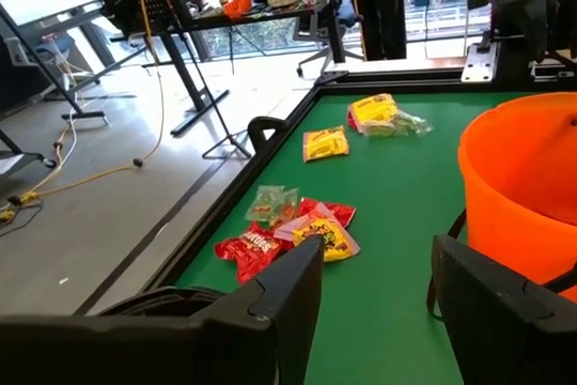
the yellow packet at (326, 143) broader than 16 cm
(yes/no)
no

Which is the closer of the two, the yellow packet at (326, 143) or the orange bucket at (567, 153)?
the orange bucket

